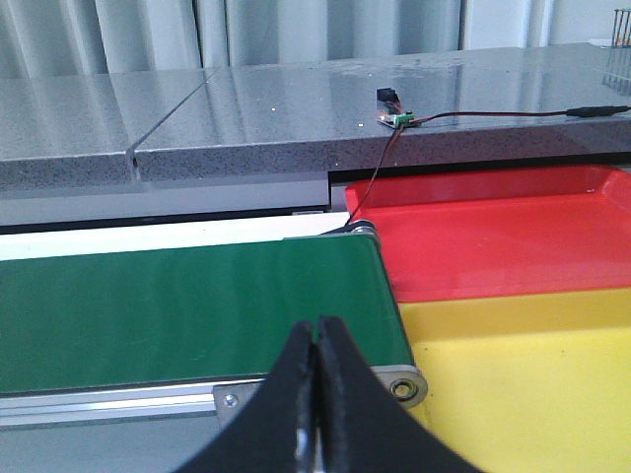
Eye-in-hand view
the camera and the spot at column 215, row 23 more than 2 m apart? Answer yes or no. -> No
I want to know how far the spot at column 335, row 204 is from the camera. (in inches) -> 23.9 in
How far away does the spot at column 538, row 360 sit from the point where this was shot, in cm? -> 35.2 cm
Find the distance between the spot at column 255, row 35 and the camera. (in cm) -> 112.1 cm
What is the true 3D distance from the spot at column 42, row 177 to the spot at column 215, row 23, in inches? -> 25.8 in
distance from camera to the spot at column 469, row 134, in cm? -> 54.8 cm
